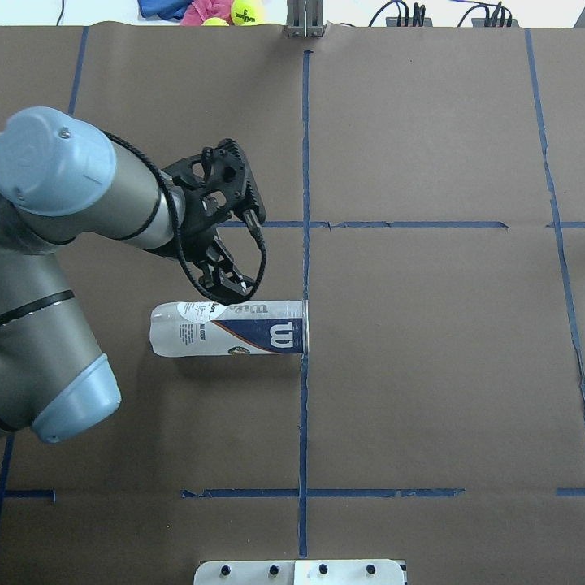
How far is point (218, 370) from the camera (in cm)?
81.2
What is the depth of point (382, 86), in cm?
99.0
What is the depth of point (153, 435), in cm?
78.5
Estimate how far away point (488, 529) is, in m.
0.741
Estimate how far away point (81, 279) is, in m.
0.861
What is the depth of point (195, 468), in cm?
76.4
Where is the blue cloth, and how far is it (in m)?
(150, 10), 1.174 m
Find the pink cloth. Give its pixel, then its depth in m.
(200, 10), 1.159 m
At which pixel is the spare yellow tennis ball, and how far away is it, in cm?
(244, 12), 112.0 cm
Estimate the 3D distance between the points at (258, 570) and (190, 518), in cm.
11.1
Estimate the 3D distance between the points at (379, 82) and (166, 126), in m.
0.375
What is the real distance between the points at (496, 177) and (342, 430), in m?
0.481
